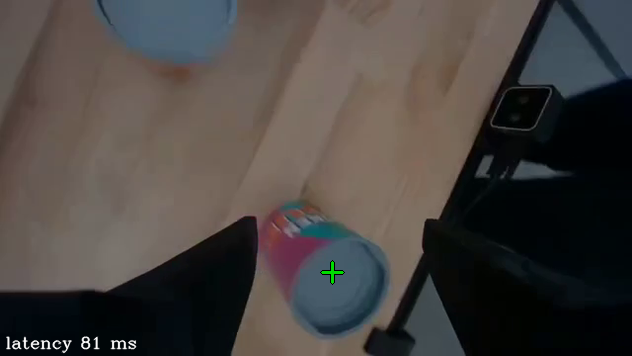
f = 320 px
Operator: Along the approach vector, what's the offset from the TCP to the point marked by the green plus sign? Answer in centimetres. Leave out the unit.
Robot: 6.0
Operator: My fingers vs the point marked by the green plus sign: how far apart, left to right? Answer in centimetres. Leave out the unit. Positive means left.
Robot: 0.2
